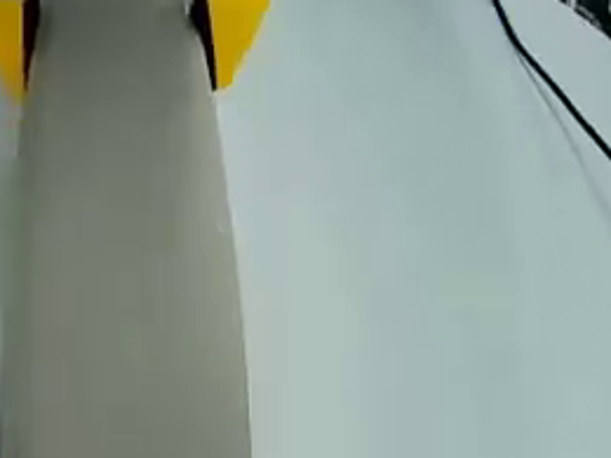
Q1. Out of the surface at (48, 264) and the surface at (339, 306), which one is the farther away? Reply in plain English.
A1. The surface at (339, 306), I'd say.

Q2. Distance from the surface at (534, 386) to the surface at (356, 29)? Give it in millimeters. Reply in plain English.
A2. 219 mm or so.

Q3. Let me check the distance from the surface at (424, 433) to the surface at (92, 322). Give it in millimeters. Reply in plain English.
A3. It comes to 139 mm.

